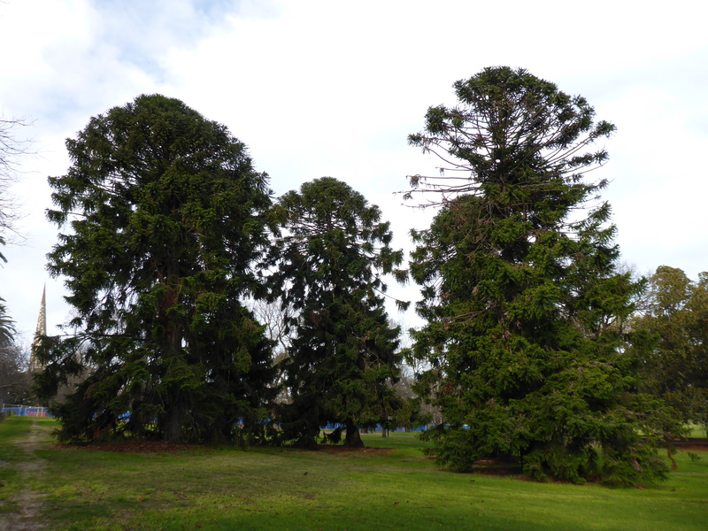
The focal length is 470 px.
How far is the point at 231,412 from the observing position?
23.1m

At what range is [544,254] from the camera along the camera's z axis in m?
17.2

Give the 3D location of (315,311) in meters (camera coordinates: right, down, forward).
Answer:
(-2.23, 2.69, 27.48)

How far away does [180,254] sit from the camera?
2208cm

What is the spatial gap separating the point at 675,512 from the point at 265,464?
12.3 meters

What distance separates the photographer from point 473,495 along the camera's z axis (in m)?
12.1

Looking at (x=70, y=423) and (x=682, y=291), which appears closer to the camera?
(x=70, y=423)

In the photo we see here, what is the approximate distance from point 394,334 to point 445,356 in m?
8.90

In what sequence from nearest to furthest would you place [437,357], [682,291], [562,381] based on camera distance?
[562,381], [437,357], [682,291]

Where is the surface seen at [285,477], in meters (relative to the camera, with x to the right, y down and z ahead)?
(-1.96, 6.05, 13.55)

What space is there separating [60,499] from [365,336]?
19.1 meters

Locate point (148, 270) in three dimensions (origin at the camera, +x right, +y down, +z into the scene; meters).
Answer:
(-9.66, 0.23, 22.30)

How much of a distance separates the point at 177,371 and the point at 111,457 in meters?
4.16

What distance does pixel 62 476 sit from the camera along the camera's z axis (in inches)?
443

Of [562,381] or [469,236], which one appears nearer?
[562,381]

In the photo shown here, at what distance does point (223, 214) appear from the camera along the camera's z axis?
22328 mm

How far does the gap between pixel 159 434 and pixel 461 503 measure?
53.4 feet

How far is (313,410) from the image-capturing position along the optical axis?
26562 millimetres

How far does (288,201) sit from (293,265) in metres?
3.95

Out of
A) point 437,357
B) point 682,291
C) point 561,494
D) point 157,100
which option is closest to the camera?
point 561,494

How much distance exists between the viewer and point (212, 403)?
21.9m

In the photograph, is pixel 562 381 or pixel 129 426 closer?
pixel 562 381

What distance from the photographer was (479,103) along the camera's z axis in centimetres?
2028
